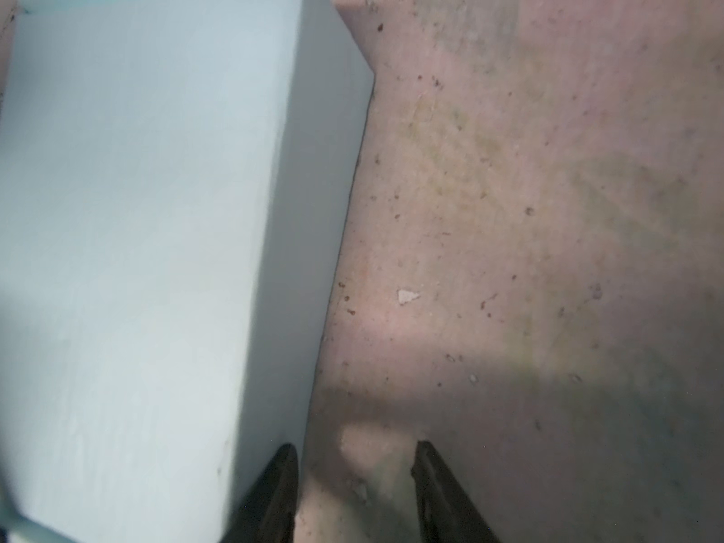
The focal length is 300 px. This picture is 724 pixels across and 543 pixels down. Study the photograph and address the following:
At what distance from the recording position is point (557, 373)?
3.62 inches

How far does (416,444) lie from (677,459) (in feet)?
0.228

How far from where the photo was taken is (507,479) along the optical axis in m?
0.092

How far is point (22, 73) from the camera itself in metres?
0.099

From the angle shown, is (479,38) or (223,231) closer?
(223,231)

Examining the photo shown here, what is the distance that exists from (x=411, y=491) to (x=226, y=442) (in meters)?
0.062

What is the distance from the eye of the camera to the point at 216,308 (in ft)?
0.249

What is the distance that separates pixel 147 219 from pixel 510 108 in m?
0.115

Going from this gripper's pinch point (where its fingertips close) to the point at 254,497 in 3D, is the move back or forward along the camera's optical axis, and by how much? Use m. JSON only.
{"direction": "back", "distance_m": 0.021}

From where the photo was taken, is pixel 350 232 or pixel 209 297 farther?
pixel 350 232

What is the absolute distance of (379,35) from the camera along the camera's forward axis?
0.378ft

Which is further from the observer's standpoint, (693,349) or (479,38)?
(479,38)

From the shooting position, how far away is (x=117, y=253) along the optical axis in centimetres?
8.6

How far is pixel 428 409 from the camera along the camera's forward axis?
0.098 m

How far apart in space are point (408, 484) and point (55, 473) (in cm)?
10.4

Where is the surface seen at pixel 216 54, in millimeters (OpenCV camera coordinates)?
(-39, -54, 83)

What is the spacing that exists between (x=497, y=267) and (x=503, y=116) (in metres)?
0.046

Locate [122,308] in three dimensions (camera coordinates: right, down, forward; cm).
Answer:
(-6.8, 1.0, 8.3)

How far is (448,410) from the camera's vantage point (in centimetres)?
9.7

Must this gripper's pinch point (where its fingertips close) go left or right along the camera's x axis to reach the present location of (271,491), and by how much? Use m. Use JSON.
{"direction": "left", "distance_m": 0.018}

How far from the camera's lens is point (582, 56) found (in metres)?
0.100

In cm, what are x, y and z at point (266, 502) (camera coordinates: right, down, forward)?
(-2.2, 5.1, 6.9)

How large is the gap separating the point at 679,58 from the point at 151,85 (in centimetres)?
15.2

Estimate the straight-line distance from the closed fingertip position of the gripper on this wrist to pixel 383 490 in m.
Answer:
0.019

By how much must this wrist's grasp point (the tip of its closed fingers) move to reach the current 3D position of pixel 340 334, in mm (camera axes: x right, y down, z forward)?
(-3, -33, 15)
